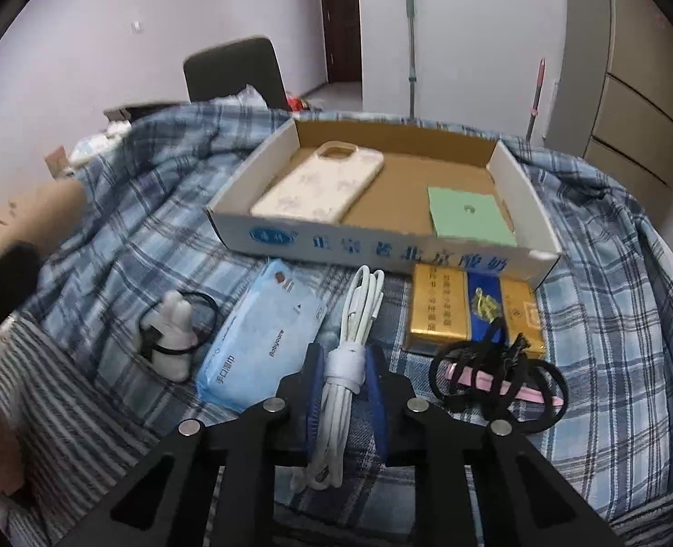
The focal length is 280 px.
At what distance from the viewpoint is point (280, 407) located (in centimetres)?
7.7

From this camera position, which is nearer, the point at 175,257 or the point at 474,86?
the point at 175,257

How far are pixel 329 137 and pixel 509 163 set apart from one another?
0.199 metres

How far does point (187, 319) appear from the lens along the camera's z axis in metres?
0.144

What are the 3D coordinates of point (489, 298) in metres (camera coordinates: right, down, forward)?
(0.092, 0.015, 0.149)

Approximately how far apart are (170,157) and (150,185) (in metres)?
0.060

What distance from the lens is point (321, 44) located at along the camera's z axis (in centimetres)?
290.5

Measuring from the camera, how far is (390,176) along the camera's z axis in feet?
0.865

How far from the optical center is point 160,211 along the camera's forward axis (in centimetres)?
25.9

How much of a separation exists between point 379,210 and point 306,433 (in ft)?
0.628

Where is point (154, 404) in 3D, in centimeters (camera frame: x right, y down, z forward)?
(-11.4, 8.1, 13.2)

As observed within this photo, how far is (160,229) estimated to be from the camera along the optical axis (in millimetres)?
240

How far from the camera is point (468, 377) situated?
123 millimetres

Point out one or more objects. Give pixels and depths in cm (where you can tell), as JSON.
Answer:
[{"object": "coiled white cable", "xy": [347, 339]}, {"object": "cardboard tray", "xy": [376, 244], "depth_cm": 16.5}]

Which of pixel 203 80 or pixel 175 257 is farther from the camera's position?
pixel 203 80

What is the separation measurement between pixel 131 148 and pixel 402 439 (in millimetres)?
409

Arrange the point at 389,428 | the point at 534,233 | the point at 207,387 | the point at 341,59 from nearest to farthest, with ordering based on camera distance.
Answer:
the point at 389,428 < the point at 207,387 < the point at 534,233 < the point at 341,59

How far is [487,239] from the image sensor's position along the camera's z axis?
0.190 metres
